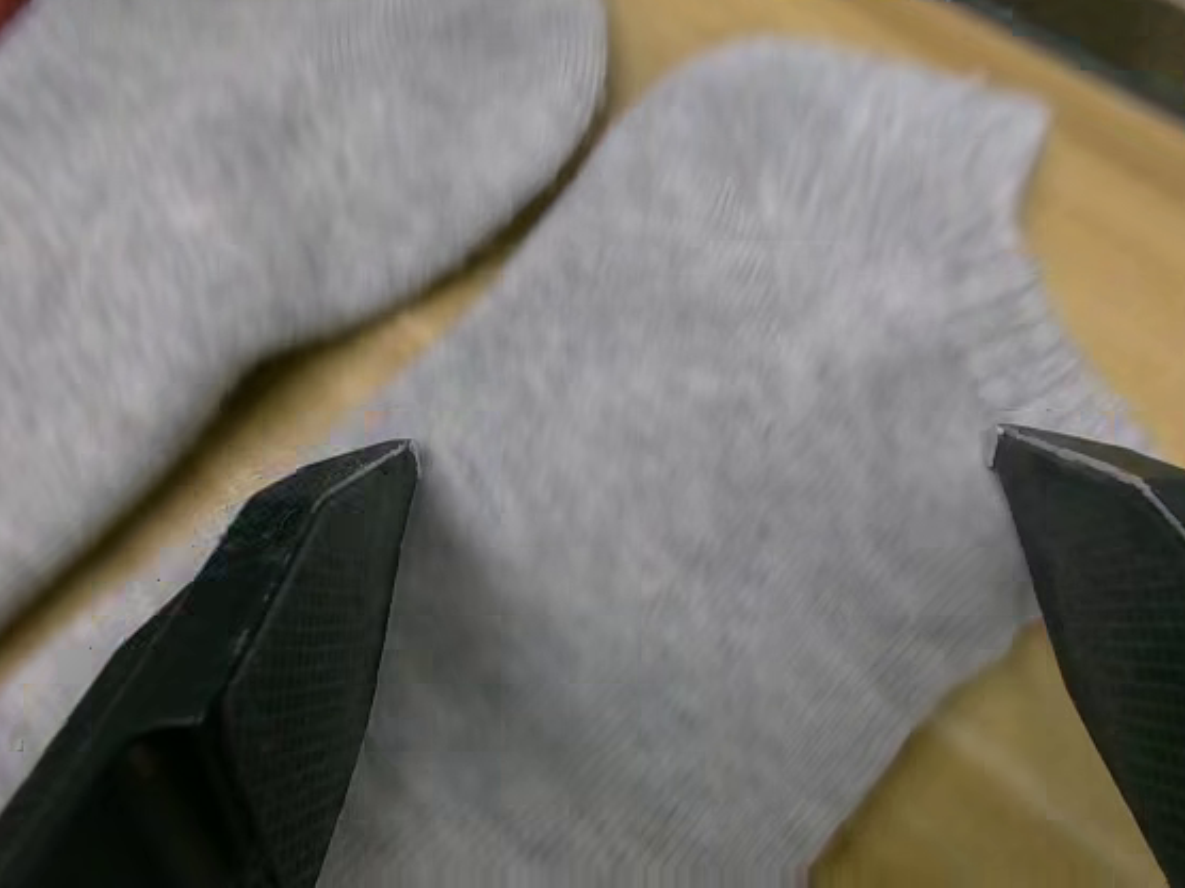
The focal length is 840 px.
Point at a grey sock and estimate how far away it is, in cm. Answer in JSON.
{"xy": [710, 556], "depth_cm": 10.3}
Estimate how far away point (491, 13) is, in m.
0.144
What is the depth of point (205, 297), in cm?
11.3
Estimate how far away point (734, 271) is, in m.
0.122
